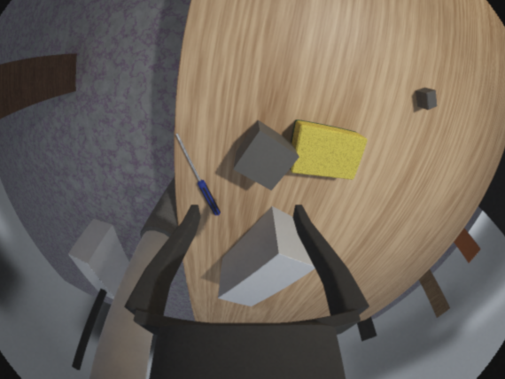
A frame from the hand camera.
(1) Can you confirm the jaws are lined up with the block at pixel (265, 156) to within 0.05 m?
Solution: Yes.
(2) The distance from the gripper fingertips to the screwdriver at pixel (202, 184) is what?
Solution: About 0.160 m straight-line.
(3) Compute the lateral displacement of the box at pixel (264, 260) from the center of the fingertips.
Solution: Probably 0.023 m to the right.
(4) Going 0.07 m along the direction the fingers point: short of the cube at pixel (426, 98) still?
Solution: Yes.
(5) Is the separation between the sponge at pixel (326, 150) and the tool tip below 0.08 m?
Solution: No.
(6) How far do I shift left or right to line up with the cube at pixel (426, 98)?
Solution: Estimate: 0.275 m to the right.
(7) Relative to the gripper, how far over to the left or right is point (262, 57)?
Solution: I'd say 0.019 m to the right.
